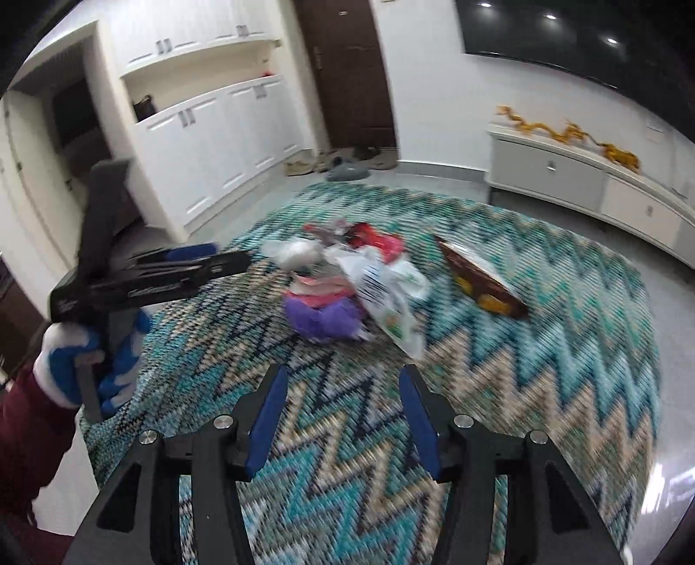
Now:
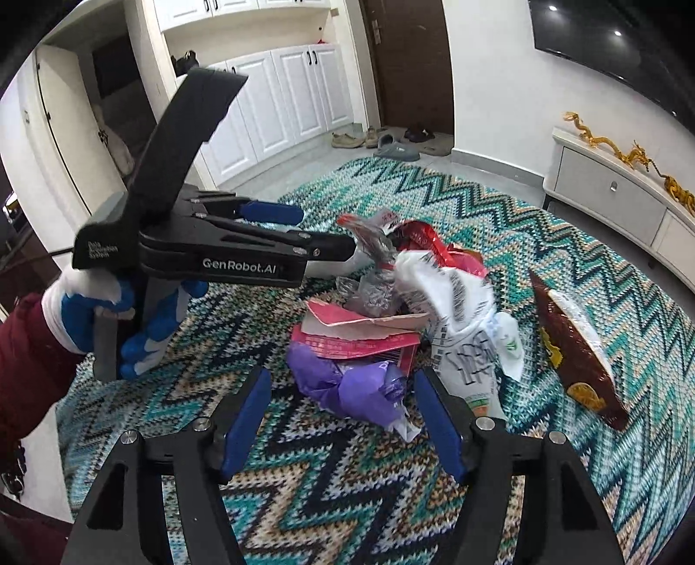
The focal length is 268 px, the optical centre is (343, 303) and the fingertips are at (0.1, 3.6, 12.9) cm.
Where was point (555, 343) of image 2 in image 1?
[462, 278]
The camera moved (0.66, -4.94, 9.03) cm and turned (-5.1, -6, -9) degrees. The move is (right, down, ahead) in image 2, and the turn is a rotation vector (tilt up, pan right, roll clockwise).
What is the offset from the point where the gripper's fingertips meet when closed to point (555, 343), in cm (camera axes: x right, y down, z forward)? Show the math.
Match in image 1: (462, 278)
Lens distortion: too large to triangulate
Depth by eye ≈ 12.6 cm
Right of the camera ≈ 13.2 cm
Down from the camera ≈ 2.5 cm
Offset = (right, down, depth) - fingertips = (13.2, 2.5, 12.6) - (0.1, 3.6, 12.9) = (13.1, -1.1, -0.3) cm
Between the fingers? no
